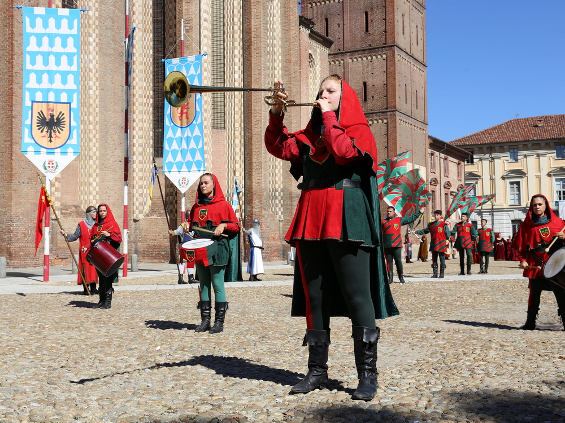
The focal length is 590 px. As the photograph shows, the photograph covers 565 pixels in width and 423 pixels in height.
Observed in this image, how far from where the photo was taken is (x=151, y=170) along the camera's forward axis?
25757 mm

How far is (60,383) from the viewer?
14.2 feet

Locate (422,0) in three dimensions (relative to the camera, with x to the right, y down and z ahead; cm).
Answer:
(1225, -1848, 5189)

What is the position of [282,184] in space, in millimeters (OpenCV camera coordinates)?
(12, -1434, 30988)

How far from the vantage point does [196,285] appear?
14.8 meters

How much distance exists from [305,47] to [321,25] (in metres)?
15.3

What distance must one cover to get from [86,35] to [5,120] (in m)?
6.10

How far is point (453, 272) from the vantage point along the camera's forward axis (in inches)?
823

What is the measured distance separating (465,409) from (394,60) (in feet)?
148

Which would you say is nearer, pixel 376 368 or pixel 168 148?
pixel 376 368

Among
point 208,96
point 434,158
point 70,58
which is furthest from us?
point 434,158

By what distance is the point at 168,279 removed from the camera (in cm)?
1689

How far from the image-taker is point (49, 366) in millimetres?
4950

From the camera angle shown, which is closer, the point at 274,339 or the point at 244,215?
the point at 274,339

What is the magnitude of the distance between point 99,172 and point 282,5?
1357 centimetres

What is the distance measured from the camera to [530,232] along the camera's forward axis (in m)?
7.49

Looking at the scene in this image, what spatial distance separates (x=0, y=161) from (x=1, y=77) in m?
2.86

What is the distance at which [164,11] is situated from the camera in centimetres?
2687

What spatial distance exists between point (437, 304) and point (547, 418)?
6.87 meters

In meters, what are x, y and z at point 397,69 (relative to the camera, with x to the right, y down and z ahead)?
(9.00, -11.17, 46.49)

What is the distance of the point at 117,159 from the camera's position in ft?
82.0

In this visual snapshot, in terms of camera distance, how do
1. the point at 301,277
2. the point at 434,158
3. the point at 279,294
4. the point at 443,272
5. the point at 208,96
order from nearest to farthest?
the point at 301,277, the point at 279,294, the point at 443,272, the point at 208,96, the point at 434,158

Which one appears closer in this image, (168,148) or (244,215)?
(168,148)
